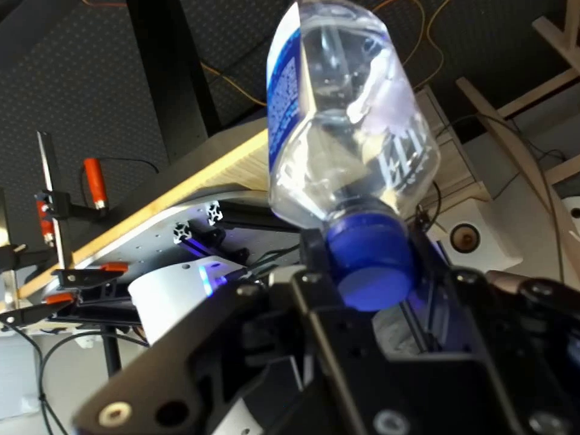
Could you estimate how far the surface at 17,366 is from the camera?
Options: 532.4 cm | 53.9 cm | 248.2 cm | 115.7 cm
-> 248.2 cm
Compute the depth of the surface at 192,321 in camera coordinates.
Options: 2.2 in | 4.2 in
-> 4.2 in
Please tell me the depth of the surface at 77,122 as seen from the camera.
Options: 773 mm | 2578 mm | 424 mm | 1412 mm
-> 1412 mm
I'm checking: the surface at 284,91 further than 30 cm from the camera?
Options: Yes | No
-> No
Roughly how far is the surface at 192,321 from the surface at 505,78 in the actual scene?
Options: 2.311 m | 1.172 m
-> 2.311 m
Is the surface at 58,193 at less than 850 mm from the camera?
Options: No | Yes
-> Yes
